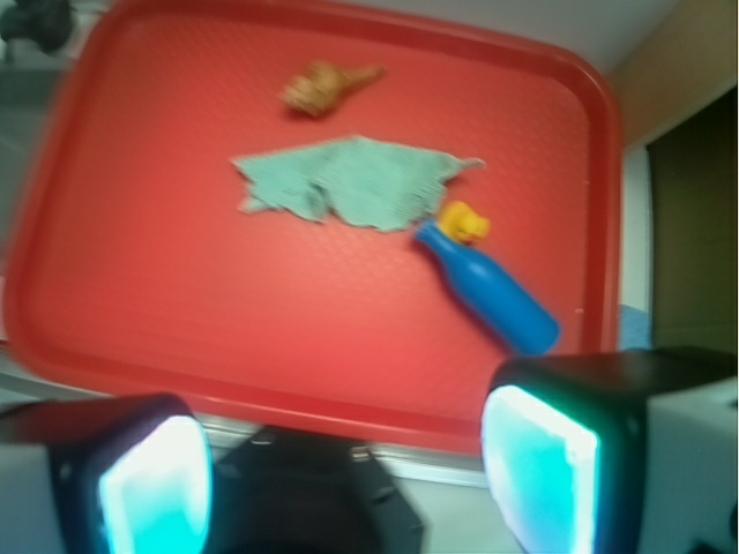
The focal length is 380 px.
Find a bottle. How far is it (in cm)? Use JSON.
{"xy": [491, 293], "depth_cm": 24.1}
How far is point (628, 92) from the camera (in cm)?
27.4
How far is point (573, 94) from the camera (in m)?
0.29
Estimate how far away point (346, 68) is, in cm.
29.0
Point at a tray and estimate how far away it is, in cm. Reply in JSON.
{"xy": [273, 317], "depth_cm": 25.8}
